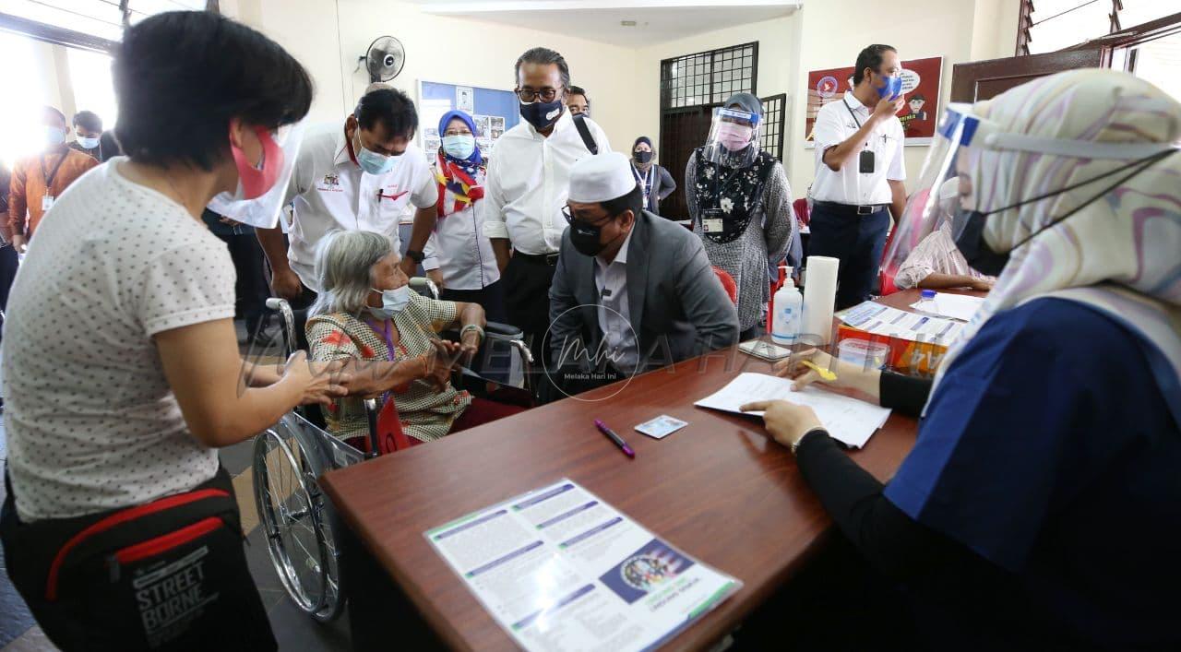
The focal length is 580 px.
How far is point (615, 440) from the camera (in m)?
1.119
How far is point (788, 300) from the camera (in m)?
1.648
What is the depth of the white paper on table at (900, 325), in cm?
170.2
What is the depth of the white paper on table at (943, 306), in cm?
199.1
